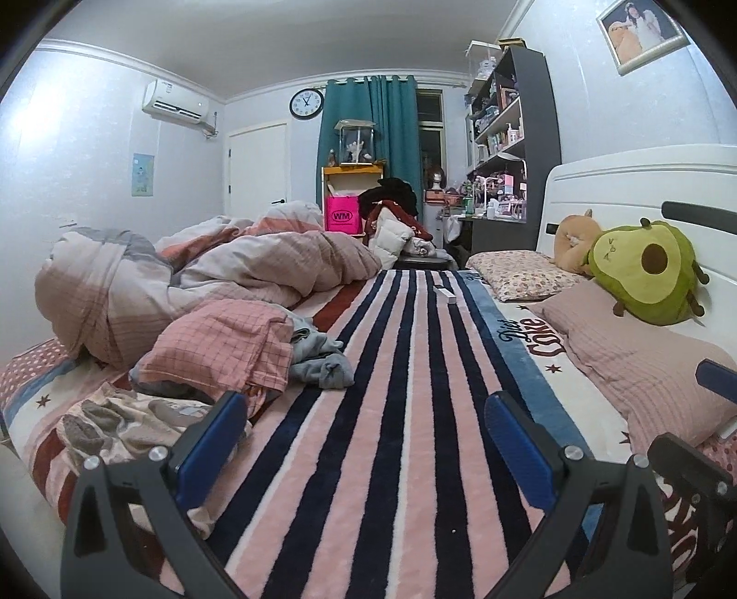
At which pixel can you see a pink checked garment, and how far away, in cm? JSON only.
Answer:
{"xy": [221, 346], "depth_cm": 38.9}

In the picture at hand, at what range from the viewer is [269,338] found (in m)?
0.415

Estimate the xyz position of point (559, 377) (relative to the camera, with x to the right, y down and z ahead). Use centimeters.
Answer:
(37.7, 13.0, 44.6)

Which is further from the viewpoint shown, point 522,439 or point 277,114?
point 277,114

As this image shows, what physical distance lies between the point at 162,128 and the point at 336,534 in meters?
3.249

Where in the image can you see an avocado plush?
(645, 272)

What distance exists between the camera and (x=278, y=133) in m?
2.780

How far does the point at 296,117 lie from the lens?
2693mm

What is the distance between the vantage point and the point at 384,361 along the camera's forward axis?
559 millimetres

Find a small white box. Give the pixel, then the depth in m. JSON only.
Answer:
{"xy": [446, 295], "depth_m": 0.938}

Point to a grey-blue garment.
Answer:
(318, 355)

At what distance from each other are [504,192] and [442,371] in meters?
1.926

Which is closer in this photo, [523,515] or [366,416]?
[523,515]

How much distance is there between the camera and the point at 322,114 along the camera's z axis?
2613 mm

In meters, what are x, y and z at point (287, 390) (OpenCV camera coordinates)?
(-0.131, 0.135, 0.451)

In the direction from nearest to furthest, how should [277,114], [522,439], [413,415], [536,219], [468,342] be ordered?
[522,439] → [413,415] → [468,342] → [536,219] → [277,114]

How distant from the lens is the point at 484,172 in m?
2.221

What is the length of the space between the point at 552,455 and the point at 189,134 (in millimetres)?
3536

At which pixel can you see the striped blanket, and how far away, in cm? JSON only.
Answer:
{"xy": [392, 415], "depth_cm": 39.3}

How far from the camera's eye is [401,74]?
91.48 inches

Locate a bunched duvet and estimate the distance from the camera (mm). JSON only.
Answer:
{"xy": [207, 267], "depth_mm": 657}

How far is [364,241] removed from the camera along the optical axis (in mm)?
2243

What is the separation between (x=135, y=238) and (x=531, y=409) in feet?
3.019
